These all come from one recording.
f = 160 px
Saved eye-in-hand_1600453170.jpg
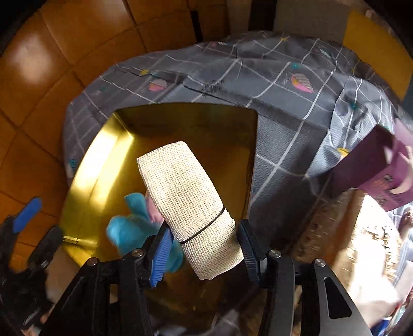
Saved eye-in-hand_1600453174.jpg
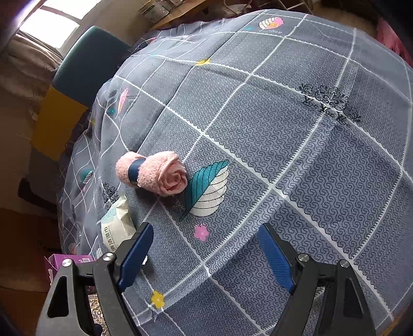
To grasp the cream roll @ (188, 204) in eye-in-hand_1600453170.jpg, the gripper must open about 4.1 cm.
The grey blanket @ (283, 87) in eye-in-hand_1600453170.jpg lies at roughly 28.4 cm from the camera.
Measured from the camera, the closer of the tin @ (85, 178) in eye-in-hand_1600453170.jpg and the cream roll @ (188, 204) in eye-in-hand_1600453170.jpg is the cream roll.
